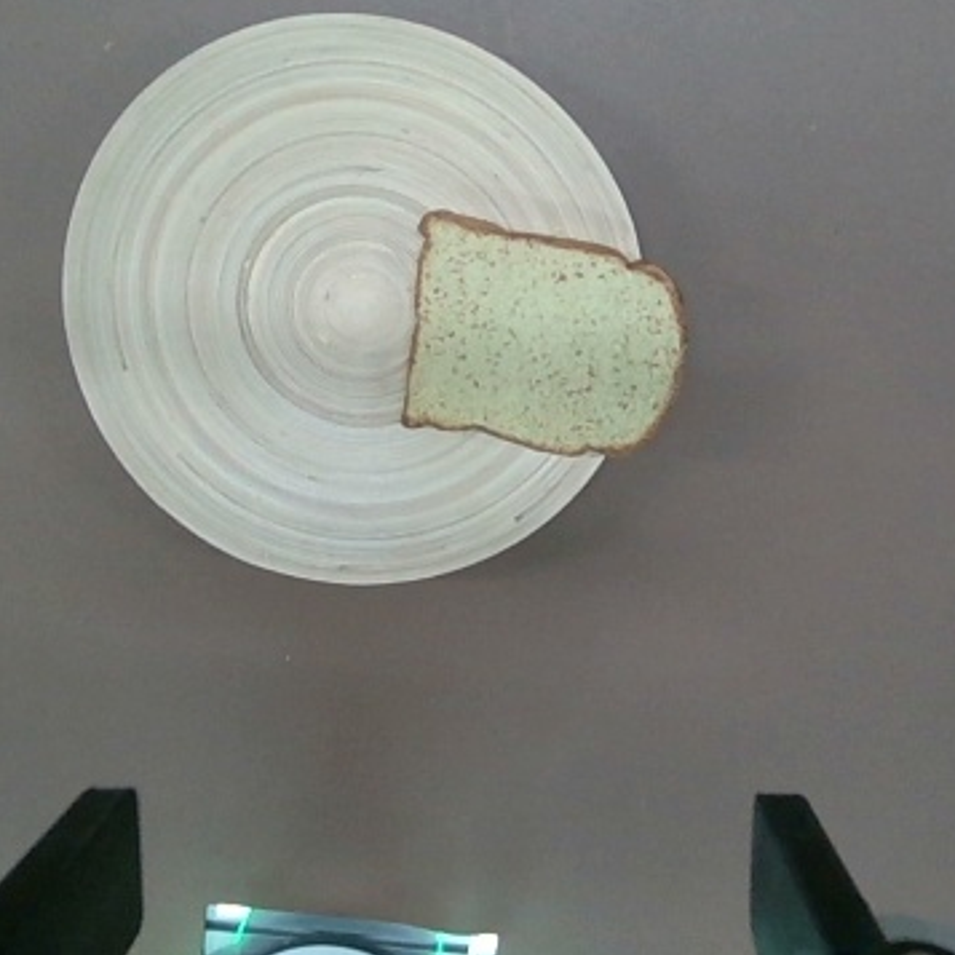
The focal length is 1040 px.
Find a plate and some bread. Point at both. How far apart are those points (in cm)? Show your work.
Plate: at (255, 196), depth: about 53.7 cm
Bread: at (547, 341), depth: about 53.1 cm
Gap across the image: about 16.9 cm
Depth gap = 53.7 - 53.1 = 0.6 cm
Straight-line distance = sqrt(gap across the image^2 + depth gap^2) = sqrt(16.9^2 + 0.6^2) = 16.9 cm
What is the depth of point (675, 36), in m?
0.54
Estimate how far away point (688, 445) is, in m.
0.60
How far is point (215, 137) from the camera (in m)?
0.52
